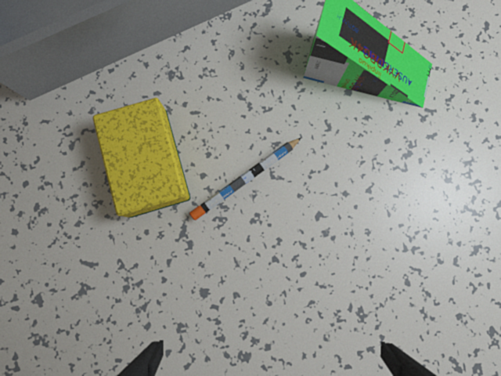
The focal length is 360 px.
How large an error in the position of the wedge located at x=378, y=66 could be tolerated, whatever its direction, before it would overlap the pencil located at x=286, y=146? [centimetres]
About 5.8 cm

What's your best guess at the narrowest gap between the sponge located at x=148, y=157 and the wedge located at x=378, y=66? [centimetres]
About 13.1 cm

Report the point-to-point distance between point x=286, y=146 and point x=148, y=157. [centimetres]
About 11.8 cm

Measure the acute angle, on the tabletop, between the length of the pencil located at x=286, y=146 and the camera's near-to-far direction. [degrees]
About 55°

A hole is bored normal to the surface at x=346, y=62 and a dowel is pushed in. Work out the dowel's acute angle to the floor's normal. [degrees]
About 90°

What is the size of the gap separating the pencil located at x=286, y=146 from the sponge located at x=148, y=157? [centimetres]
About 0.9 cm

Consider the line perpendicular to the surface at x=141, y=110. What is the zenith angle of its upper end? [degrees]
About 0°

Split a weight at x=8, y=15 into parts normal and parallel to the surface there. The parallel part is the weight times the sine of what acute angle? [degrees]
About 0°

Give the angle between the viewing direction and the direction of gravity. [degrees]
About 8°

